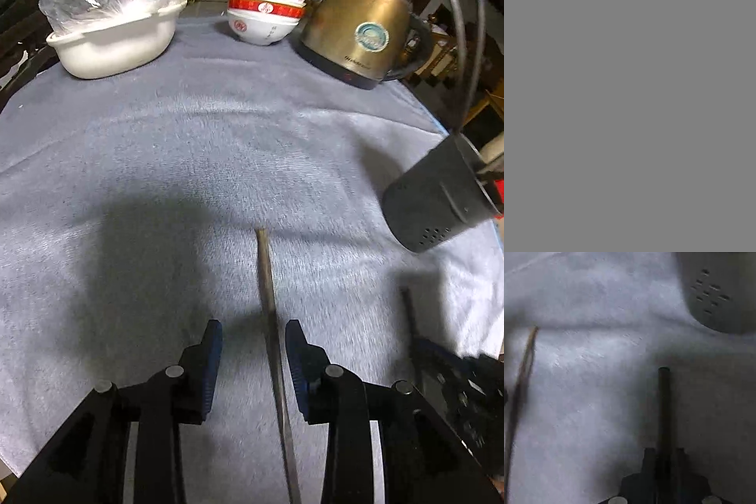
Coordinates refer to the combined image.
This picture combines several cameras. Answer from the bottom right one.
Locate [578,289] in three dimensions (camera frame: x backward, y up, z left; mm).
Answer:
(-215, 82, 50)

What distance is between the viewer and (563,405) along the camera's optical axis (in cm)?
16.4

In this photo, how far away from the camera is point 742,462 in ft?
0.362

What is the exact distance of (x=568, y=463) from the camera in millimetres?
145

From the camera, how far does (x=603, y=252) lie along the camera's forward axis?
0.232 metres

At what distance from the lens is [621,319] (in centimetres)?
17.9

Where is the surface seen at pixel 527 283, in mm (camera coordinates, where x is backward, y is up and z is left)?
(-263, 115, 127)

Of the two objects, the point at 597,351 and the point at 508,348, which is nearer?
the point at 597,351

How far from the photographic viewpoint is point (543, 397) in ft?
0.570

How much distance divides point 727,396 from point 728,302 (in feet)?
0.171

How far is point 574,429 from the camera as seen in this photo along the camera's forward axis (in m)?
0.153

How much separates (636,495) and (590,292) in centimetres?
17.4

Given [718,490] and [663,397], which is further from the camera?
[663,397]

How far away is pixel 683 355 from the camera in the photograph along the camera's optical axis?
0.483ft

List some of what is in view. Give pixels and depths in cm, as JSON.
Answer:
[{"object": "black chopstick", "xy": [664, 412], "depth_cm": 13.5}]

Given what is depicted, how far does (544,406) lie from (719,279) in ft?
0.459

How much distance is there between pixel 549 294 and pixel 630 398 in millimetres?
153

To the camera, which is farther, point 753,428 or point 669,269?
point 669,269
